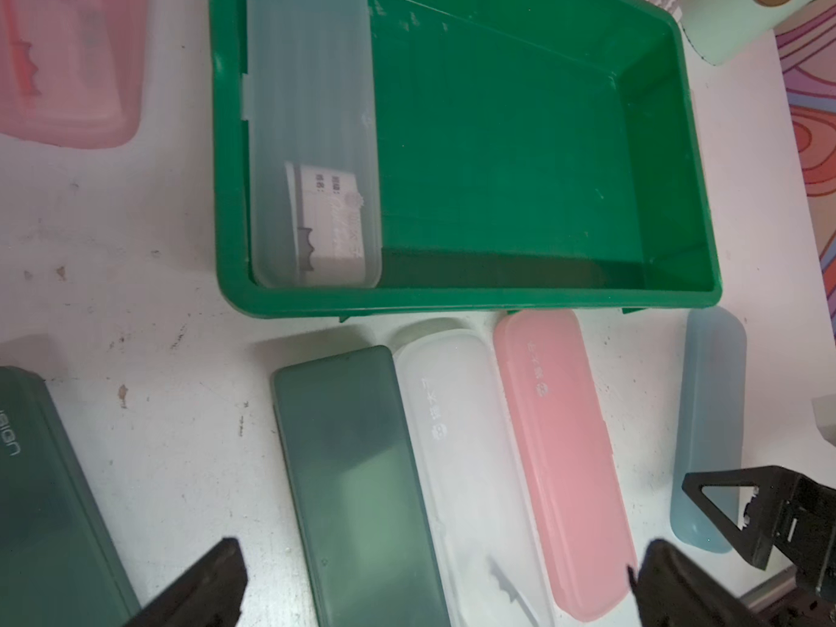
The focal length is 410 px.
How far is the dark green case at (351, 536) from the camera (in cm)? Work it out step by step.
Real span ≈ 6.9 cm
Edge pixels: (304, 547), (427, 521)
Apparent span = sqrt((427 - 304)^2 + (547 - 521)^2) = 126 px
Distance = focal length * real span / apparent span = 410 * 6.9 / 126 = 22.5 cm
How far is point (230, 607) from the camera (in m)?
0.090
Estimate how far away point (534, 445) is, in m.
0.293
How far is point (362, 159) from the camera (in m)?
0.253
